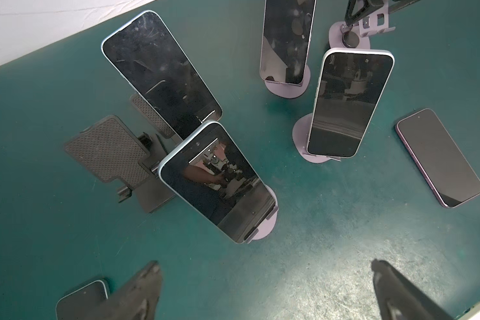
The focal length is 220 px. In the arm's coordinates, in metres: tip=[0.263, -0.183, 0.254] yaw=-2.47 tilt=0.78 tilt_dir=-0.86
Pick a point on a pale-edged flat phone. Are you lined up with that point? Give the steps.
Pale-edged flat phone: at (81, 303)
Where the gripper would land if lowered straight down: (269, 242)
Offset right in the picture ≈ -0.267 m
Offset up in the picture ≈ -0.074 m
Picture right, in the arm's axes = (cos(yaw), sin(yaw)) = (cos(-2.47), sin(-2.47)) = (-0.783, -0.622)
Picture up, in the arm's axes = (-sin(yaw), cos(yaw)) = (0.622, -0.783)
Move = offset right * picture right + offset up * picture up = -0.267 * (-0.783, -0.622) + (-0.074) * (0.622, -0.783) = (0.163, 0.224) m
Goal = tip + move = (0.263, -0.183) + (0.163, 0.224) = (0.426, 0.041) m
Length of the move = sqrt(0.163^2 + 0.224^2) = 0.277 m
Lined up (within 0.02 m)? 0.277 >= 0.02, so no
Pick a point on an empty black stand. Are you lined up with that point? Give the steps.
Empty black stand: at (107, 150)
Where the gripper would land if lowered straight down: (269, 242)
Offset right in the picture ≈ -0.200 m
Offset up in the picture ≈ 0.107 m
Picture right, in the arm's axes = (cos(yaw), sin(yaw)) = (cos(-2.47), sin(-2.47)) = (-0.783, -0.622)
Picture up, in the arm's axes = (-sin(yaw), cos(yaw)) = (0.622, -0.783)
Move = offset right * picture right + offset up * picture up = -0.200 * (-0.783, -0.622) + 0.107 * (0.622, -0.783) = (0.223, 0.041) m
Goal = tip + move = (0.263, -0.183) + (0.223, 0.041) = (0.486, -0.142) m
Length of the move = sqrt(0.223^2 + 0.041^2) = 0.227 m
Lined up (within 0.02 m)? 0.227 >= 0.02, so no
